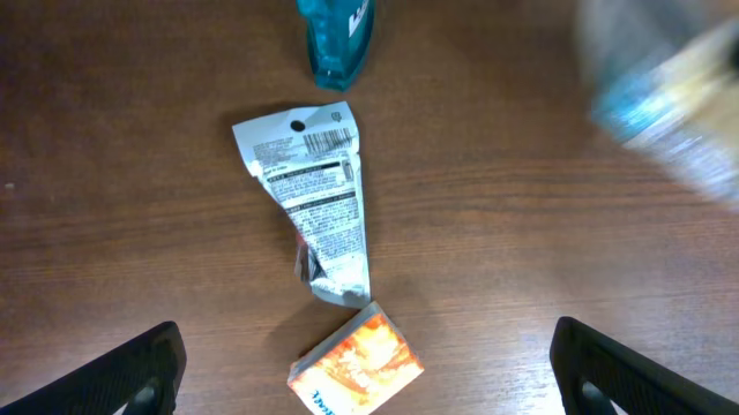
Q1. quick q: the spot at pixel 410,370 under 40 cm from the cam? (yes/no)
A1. Yes.

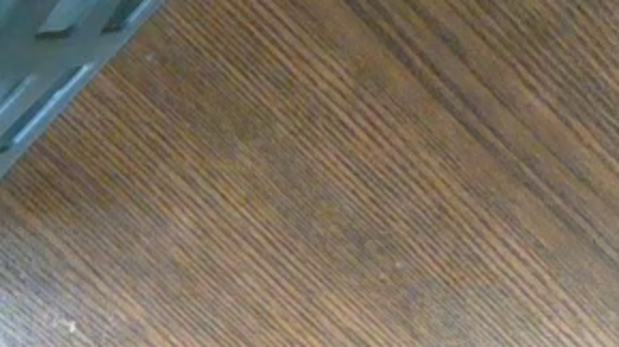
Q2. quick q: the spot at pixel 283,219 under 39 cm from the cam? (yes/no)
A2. Yes.

